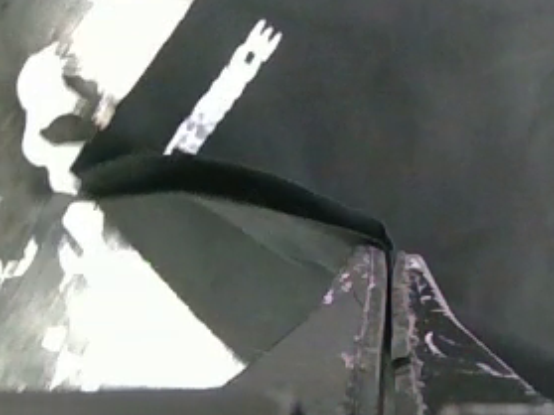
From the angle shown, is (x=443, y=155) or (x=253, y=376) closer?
(x=253, y=376)

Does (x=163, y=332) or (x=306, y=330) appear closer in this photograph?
(x=306, y=330)

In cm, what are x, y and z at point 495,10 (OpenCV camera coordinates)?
(7.1, -6.4, 24.1)

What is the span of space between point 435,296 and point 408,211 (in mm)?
134

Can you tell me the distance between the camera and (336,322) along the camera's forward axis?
0.104 metres

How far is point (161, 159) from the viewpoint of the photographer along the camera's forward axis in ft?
0.728

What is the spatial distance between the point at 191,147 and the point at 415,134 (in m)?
0.071

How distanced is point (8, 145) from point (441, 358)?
6.01 inches

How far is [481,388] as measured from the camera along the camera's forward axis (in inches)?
3.19

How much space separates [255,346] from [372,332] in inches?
5.60

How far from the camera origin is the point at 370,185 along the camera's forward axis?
0.243 m

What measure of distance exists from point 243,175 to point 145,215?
0.095ft

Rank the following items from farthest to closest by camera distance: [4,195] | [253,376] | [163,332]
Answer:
[163,332] → [4,195] → [253,376]

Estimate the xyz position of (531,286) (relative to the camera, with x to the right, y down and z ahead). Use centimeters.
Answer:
(9.2, 2.9, 27.1)

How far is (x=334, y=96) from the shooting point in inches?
9.15

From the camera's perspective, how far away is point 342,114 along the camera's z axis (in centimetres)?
23.5

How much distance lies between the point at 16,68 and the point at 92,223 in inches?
1.77

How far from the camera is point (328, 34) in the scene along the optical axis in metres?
0.228

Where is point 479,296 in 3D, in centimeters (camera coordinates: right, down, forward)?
(7.1, 3.1, 26.5)

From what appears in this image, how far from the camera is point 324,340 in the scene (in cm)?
9.8

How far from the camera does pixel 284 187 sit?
229 millimetres

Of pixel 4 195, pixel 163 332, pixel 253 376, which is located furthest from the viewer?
pixel 163 332
